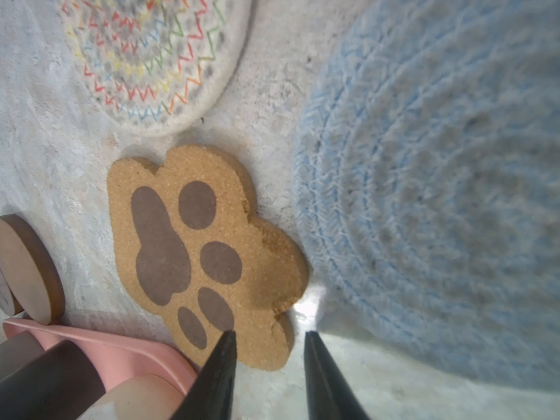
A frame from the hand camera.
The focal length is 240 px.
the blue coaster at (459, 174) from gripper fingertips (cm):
8.4
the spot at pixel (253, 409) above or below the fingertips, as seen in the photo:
below
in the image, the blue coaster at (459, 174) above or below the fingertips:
above
